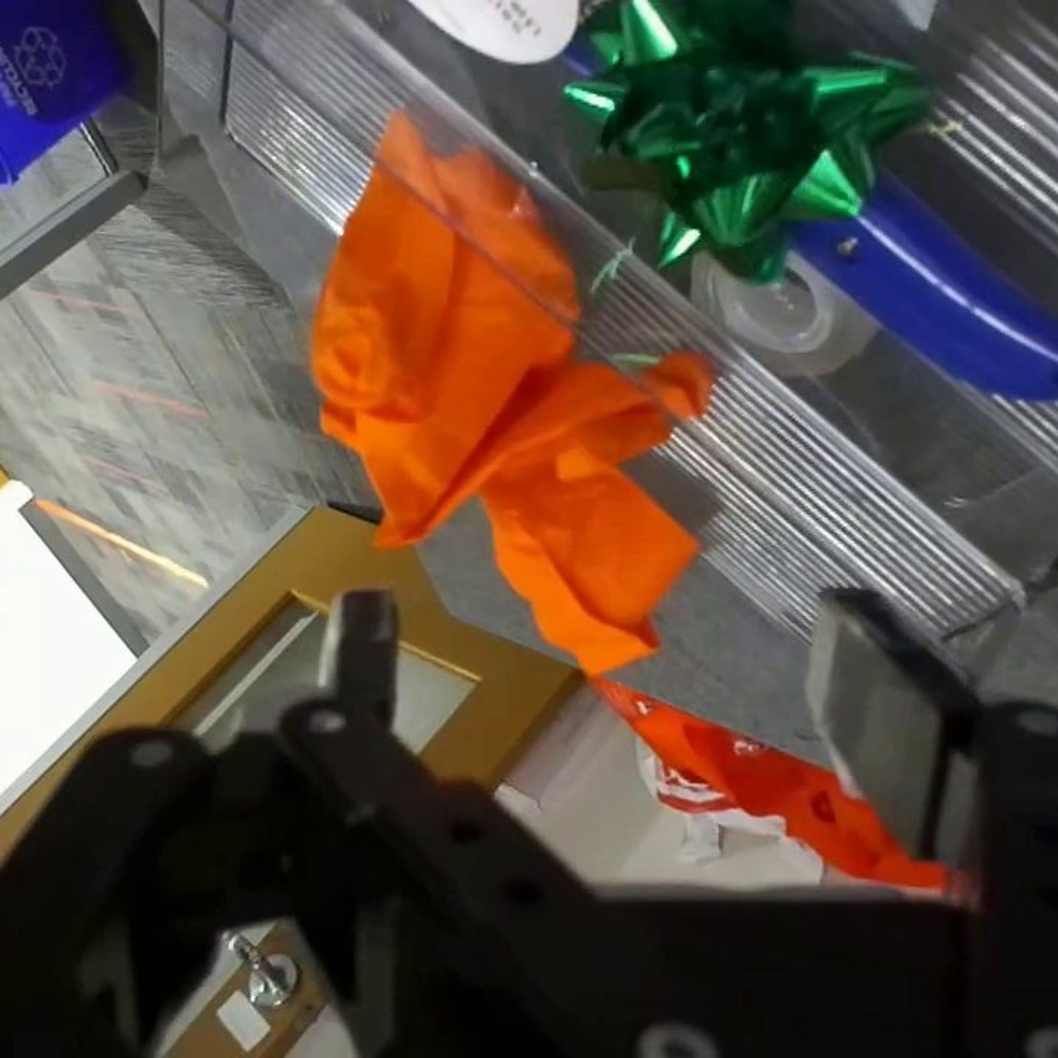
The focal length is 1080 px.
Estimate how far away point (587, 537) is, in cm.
29.5
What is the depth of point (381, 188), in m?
0.28
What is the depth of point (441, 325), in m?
0.27
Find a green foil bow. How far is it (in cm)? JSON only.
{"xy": [742, 127], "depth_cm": 22.7}
